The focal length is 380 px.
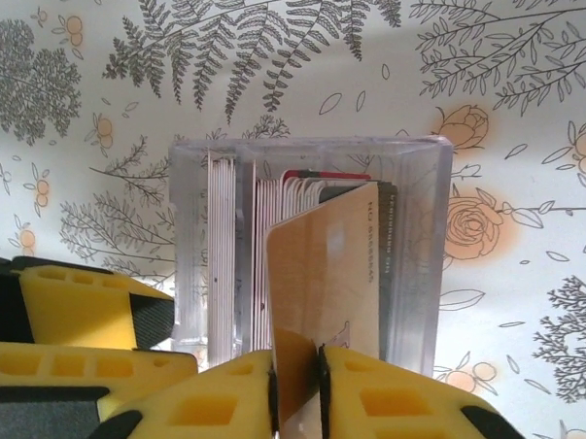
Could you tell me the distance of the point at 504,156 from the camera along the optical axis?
147 millimetres

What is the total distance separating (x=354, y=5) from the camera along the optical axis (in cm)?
16.0

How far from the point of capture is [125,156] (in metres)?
0.208

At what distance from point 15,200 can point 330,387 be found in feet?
0.838

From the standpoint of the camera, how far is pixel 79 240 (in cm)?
22.6

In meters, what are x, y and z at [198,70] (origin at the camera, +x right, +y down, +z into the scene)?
(-0.047, -0.074, 0.188)

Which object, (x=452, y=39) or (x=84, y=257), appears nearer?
(x=452, y=39)

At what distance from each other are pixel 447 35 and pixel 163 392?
0.516 ft

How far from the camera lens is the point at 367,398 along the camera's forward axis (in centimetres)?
6.9

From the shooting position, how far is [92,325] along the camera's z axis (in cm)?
15.5

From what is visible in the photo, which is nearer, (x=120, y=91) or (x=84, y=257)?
(x=120, y=91)

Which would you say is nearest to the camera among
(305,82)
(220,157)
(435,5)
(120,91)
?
(220,157)

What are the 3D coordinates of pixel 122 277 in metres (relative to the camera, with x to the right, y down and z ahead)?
(-0.077, 0.026, 0.172)

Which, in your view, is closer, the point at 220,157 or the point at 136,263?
the point at 220,157

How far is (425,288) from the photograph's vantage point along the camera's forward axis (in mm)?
162

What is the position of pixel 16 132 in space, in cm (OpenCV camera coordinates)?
(-17.3, -5.4, 23.5)

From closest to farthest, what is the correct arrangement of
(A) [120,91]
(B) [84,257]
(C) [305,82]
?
(C) [305,82], (A) [120,91], (B) [84,257]

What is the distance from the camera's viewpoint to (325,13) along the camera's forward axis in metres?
0.165

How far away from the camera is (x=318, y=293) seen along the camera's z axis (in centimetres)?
9.6

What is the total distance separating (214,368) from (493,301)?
12.4 centimetres

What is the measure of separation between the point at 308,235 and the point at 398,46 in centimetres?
10.7

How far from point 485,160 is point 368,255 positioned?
0.069 metres

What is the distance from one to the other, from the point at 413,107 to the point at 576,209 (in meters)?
0.073
